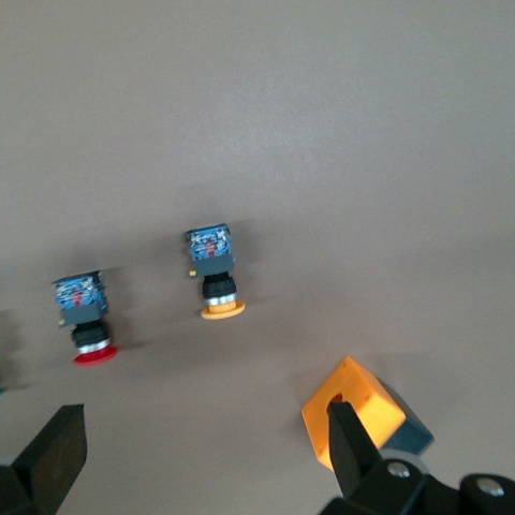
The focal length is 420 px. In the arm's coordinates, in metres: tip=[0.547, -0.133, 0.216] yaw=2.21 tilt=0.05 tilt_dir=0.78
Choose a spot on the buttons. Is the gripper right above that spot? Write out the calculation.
Buttons: pixel (223, 309)
Going straight down, the gripper lands at: (217, 291)
Offset right in the image: about 0.004 m
Offset up in the image: about -0.017 m
Image right, in the arm's axes = (cos(yaw), sin(yaw)) = (cos(2.21), sin(2.21)) = (-0.597, 0.803)
Image up, in the arm's axes = (-sin(yaw), cos(yaw)) = (-0.803, -0.597)
Move = offset right * image right + offset up * image up = 0.004 * (-0.597, 0.803) + (-0.017) * (-0.803, -0.597) = (0.011, 0.013) m
Target = tip + move = (0.547, -0.133) + (0.011, 0.013) = (0.558, -0.120) m
Length of the move = sqrt(0.011^2 + 0.013^2) = 0.017 m
Lined up (within 0.02 m)? 0.017 < 0.02, so yes
